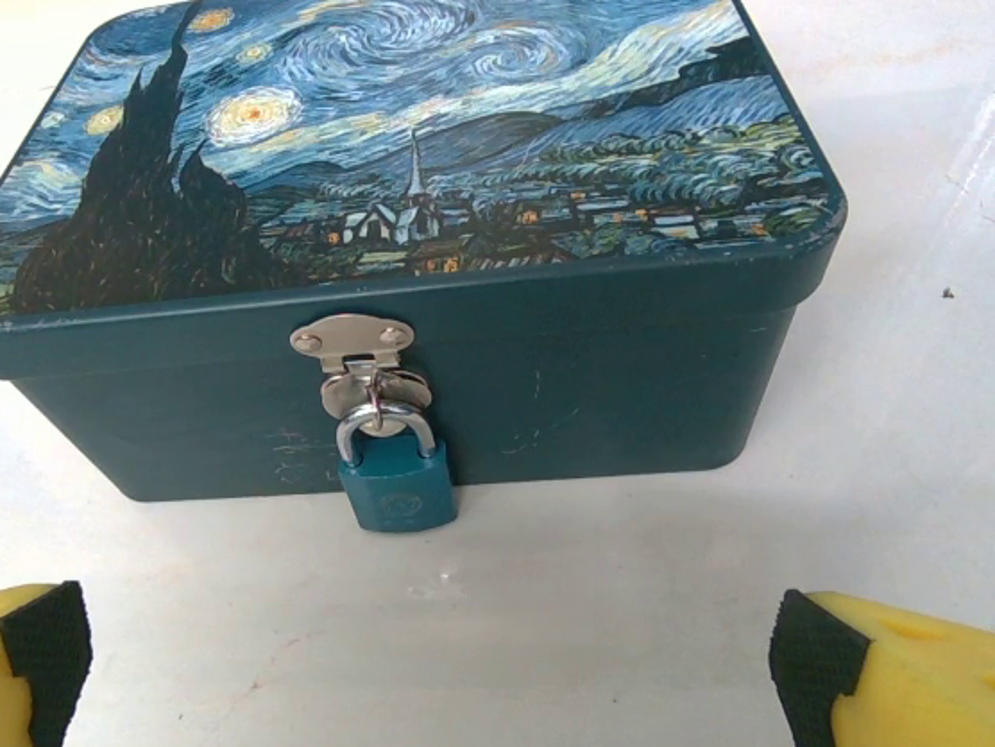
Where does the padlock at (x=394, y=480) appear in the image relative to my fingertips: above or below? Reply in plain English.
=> The padlock at (x=394, y=480) appears above the fingertips in the image.
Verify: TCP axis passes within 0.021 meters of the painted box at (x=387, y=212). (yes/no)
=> no
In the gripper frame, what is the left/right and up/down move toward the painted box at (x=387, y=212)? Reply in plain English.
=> To line the gripper up with the painted box at (x=387, y=212) in its own frame, it should move 0.008 meters to the left and 0.040 meters up.
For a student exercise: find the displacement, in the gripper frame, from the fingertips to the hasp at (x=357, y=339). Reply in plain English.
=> That's 0.013 meters to the left, 0.020 meters up and 0.047 meters forward.
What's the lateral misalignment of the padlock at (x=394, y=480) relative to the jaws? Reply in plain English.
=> Something like 0.007 meters to the left.
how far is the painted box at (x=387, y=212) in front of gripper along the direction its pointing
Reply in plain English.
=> Still 0.062 meters.
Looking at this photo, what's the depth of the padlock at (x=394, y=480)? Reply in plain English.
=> It's about 0.155 meters away.
